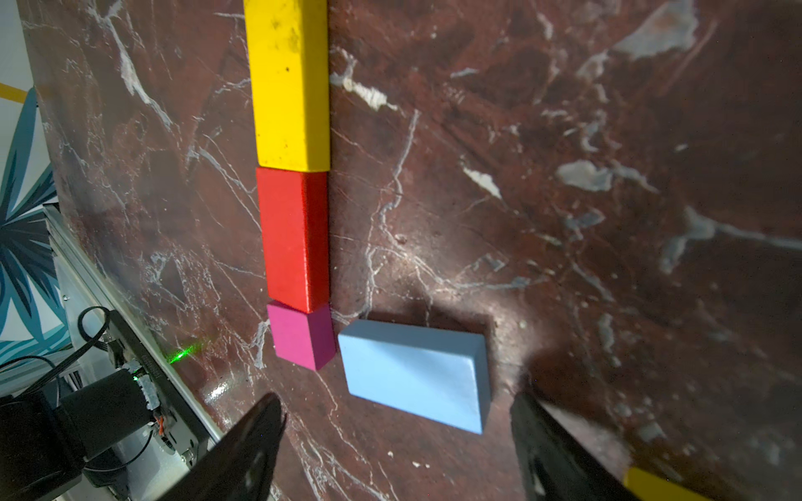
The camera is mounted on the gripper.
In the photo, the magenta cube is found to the left of the gripper.
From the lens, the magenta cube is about 13.7 cm away.
